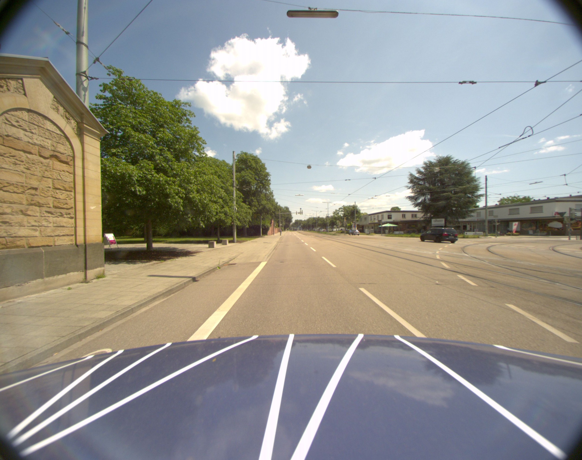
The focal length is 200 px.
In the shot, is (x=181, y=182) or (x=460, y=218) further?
(x=460, y=218)

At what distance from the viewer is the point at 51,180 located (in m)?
5.02

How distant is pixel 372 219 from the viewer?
72.1m

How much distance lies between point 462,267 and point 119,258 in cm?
1604

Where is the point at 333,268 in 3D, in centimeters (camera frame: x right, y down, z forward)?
(168, 146, 826)

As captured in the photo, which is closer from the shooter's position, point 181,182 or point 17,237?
point 17,237

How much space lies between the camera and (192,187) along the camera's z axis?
33.8 ft

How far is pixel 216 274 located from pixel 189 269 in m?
1.24

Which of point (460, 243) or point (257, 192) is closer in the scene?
point (460, 243)

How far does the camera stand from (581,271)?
753 cm

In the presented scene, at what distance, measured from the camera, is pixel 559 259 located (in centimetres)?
1042

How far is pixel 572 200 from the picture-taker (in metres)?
38.9

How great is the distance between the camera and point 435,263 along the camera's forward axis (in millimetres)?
9607

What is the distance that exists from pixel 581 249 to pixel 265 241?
90.0 ft

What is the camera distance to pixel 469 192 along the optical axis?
43.4 meters

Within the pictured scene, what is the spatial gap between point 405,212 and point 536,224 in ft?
84.0

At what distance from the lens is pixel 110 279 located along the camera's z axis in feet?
21.6

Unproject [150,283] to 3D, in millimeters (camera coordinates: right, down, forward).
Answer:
(-4397, 1577, 6355)

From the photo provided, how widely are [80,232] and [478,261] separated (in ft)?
51.5

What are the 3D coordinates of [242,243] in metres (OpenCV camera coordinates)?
(-5.76, 1.27, 23.59)

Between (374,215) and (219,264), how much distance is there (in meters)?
68.3

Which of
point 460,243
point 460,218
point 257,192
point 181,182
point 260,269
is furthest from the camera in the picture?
point 460,218

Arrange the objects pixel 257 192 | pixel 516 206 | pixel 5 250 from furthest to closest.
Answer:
pixel 516 206 > pixel 257 192 > pixel 5 250
